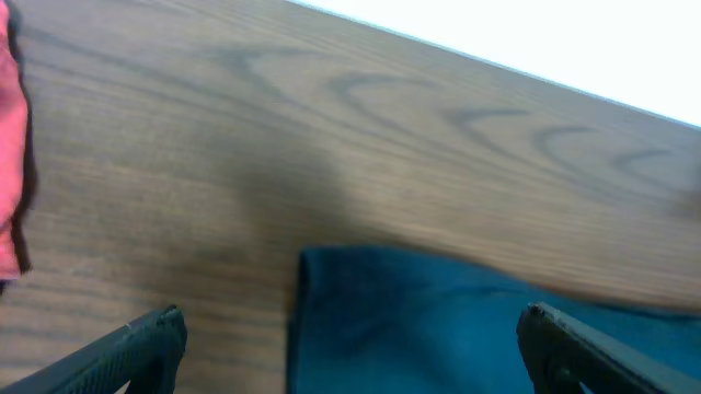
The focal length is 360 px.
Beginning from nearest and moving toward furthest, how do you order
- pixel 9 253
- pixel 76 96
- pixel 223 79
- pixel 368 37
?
pixel 9 253, pixel 76 96, pixel 223 79, pixel 368 37

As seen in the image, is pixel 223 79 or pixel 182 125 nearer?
pixel 182 125

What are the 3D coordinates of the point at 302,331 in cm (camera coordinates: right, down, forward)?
(-2.8, 7.3, 19.5)

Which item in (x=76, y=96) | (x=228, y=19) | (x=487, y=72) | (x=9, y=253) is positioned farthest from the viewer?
(x=487, y=72)

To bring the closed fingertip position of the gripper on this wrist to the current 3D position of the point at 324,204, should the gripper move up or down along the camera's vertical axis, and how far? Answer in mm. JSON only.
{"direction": "up", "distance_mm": 30}

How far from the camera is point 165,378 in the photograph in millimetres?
86

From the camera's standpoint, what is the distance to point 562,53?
14.78 inches

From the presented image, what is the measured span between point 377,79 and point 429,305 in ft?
0.650

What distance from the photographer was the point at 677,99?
42.8 centimetres

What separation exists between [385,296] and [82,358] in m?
0.174

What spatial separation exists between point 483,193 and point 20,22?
34.8 centimetres

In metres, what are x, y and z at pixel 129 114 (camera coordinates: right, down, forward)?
(-0.143, -0.053, 0.225)

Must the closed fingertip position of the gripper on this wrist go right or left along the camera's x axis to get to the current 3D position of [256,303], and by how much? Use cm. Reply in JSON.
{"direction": "left", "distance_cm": 5.2}

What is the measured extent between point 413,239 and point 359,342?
8.0 centimetres

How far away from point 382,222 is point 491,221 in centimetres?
9.4

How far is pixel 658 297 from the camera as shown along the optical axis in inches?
11.70

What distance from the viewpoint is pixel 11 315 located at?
0.522 feet

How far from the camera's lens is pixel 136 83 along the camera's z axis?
0.777 ft

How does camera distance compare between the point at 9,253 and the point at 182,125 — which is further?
the point at 182,125

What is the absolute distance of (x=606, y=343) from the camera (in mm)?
72

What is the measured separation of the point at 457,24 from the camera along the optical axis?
0.350 m

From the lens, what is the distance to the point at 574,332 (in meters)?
0.077

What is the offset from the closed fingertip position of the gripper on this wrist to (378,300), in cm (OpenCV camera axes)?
(1.6, 2.9, 12.2)

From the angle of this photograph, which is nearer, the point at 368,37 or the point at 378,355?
the point at 378,355

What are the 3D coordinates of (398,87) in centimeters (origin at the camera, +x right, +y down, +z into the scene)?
(4.0, -10.0, 32.1)

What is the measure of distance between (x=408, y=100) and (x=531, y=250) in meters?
0.162

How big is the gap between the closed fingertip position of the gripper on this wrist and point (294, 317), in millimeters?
112
